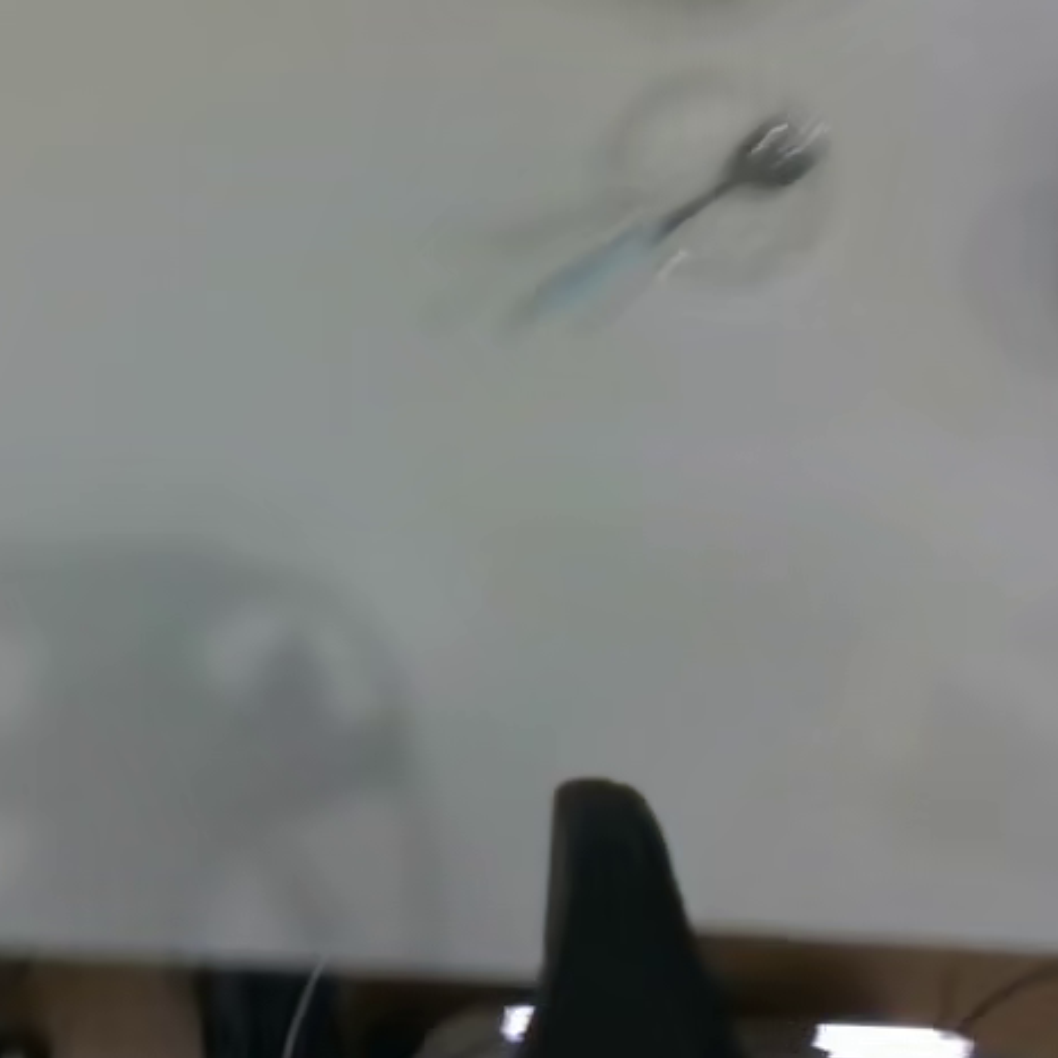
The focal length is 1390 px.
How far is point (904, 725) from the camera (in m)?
0.55
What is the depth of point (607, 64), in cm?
55.7
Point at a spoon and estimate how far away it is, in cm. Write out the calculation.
Location: (784, 148)
Edges: (518, 326), (817, 127)
Apparent size = √((817 − 518)² + (326 − 127)²) = 359 px
Real size ≈ 14.6 cm
Distance = focal length × real size ÷ apparent size = 1390 × 14.6 ÷ 359 = 56.5 cm
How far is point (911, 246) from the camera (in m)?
0.56
